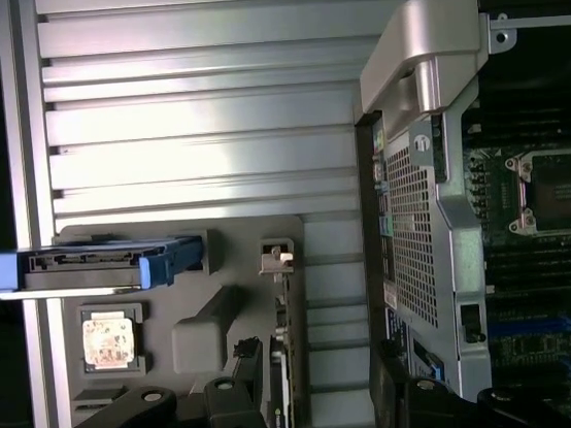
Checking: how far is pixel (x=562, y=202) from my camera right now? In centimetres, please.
The depth is 34.9 cm.
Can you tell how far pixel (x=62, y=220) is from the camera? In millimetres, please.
Close to 375 mm.
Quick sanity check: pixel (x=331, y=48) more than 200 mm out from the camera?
Yes.
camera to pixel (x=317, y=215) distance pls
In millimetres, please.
Maybe 372 mm.
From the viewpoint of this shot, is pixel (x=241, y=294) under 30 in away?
Yes.
